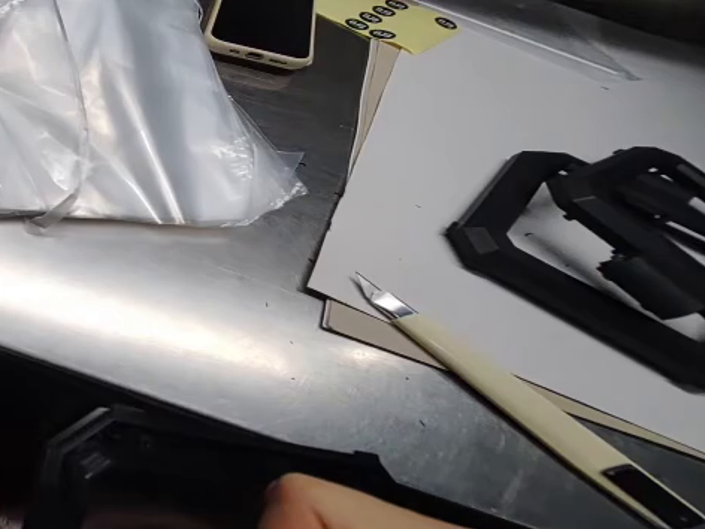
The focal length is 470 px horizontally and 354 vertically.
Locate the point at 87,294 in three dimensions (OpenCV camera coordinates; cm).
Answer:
(-9.9, 2.2, 19.7)

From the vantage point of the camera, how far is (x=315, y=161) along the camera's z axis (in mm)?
325

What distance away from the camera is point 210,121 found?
268mm

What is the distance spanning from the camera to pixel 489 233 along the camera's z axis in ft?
1.08

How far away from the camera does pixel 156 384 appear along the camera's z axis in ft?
0.64

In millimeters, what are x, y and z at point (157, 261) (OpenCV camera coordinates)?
(-77, 1, 229)

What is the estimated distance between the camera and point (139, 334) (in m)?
0.20

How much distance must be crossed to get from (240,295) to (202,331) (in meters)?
0.03

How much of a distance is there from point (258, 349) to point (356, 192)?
141 millimetres

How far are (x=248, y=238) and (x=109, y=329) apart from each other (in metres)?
0.10

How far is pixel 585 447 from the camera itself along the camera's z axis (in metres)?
0.29

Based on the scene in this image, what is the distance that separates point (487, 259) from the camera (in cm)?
32.4

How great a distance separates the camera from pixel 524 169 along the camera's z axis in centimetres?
37.9

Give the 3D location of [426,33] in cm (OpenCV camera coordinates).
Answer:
(5.8, -24.4, 47.0)

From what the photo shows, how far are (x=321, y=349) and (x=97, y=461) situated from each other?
135mm

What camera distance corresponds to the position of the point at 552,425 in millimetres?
290

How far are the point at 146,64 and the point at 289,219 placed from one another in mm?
139
